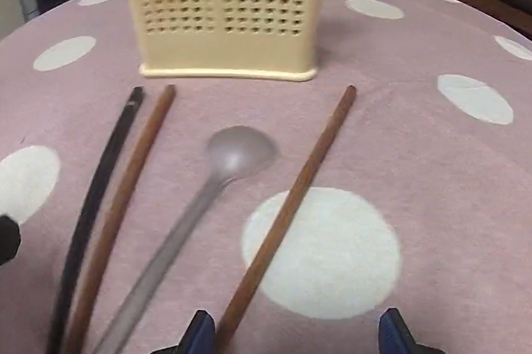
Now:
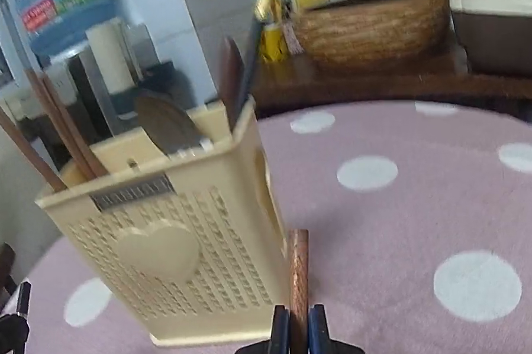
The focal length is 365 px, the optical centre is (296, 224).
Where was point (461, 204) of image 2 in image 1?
[460, 49]
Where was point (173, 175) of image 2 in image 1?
out of view
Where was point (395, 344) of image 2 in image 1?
[404, 108]
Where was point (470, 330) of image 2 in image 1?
[471, 121]
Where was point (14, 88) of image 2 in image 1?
out of view
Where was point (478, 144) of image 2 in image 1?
[478, 26]
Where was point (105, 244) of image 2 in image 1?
out of view
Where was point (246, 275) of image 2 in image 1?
out of view
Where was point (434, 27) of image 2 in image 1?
out of view
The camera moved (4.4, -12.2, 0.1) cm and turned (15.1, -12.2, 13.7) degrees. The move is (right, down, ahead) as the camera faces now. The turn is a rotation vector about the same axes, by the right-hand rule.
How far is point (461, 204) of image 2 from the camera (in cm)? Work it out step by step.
Same point in image 1: (460, 49)
Lens distortion: too large to triangulate
Depth ≈ 32.4 cm
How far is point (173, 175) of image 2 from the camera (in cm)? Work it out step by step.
Same point in image 1: out of view, so can't triangulate
Depth ≈ 17.4 cm
